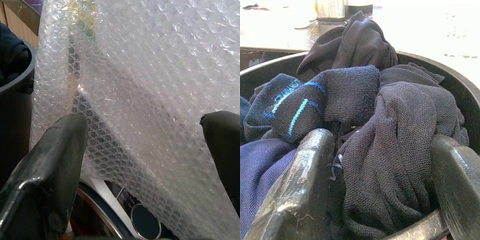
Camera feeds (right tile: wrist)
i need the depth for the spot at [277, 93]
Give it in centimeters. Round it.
Depth: 20 cm.
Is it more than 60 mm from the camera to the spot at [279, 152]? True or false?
true
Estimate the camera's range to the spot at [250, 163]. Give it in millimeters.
I'd estimate 111 mm.
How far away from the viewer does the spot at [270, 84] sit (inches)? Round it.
About 8 in from the camera.
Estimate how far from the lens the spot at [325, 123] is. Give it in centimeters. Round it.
Depth: 14 cm.
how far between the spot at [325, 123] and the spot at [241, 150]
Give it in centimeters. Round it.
I'd say 6 cm.
